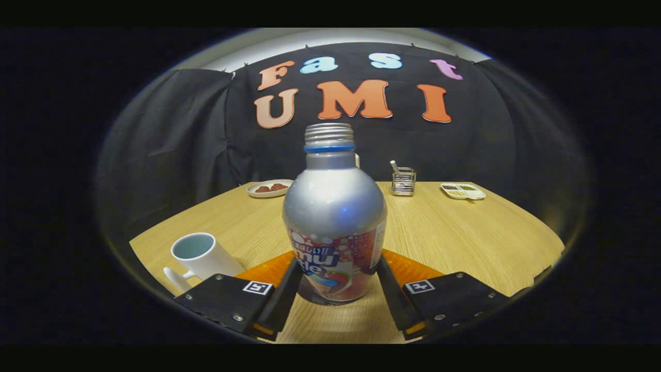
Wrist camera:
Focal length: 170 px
Find the distance between the bottle near 334,219 and the camera.
=> Approximately 8.4 centimeters.
Find the distance between the spot at 213,279 and the camera.
=> Approximately 6.5 centimeters.
Find the distance between the orange coaster near 413,268 and the camera.
=> Approximately 9.7 centimeters.
Find the distance between the spot at 305,267 and the camera.
=> Approximately 10.6 centimeters.
Find the distance between the spot at 315,195 and the camera.
=> Approximately 8.9 centimeters.
Find the distance between the spot at 342,227 and the camera.
=> Approximately 8.5 centimeters.
What's the depth to the spot at 278,284?
=> Approximately 8.1 centimeters.
